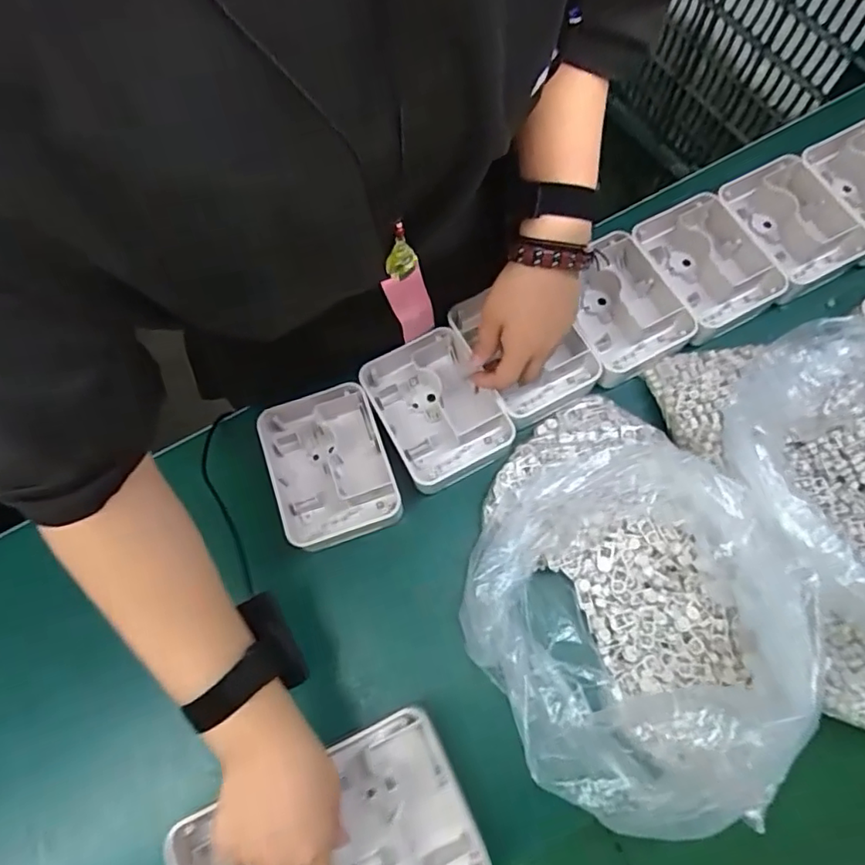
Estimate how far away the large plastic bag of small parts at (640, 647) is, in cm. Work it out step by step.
Edges: (611, 401), (614, 832)
Physical size ≈ 32.0 cm
Apparent size = √((614 - 611)² + (832 - 401)²) = 431 px
Focal length ≈ 590 px
Distance = focal length · physical size / apparent size = 590 · 32.0 / 431 = 43.8 cm
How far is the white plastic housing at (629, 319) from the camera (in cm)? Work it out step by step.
Edges: (594, 242), (662, 357)
Physical size ≈ 12.9 cm
Apparent size = √((662 - 594)² + (357 - 242)²) = 134 px
Distance = focal length · physical size / apparent size = 590 · 12.9 / 134 = 56.8 cm
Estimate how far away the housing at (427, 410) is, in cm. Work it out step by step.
Edges: (405, 344), (473, 472)
Physical size ≈ 13.3 cm
Apparent size = √((473 - 405)² + (472 - 344)²) = 145 px
Distance = focal length · physical size / apparent size = 590 · 13.3 / 145 = 54.1 cm
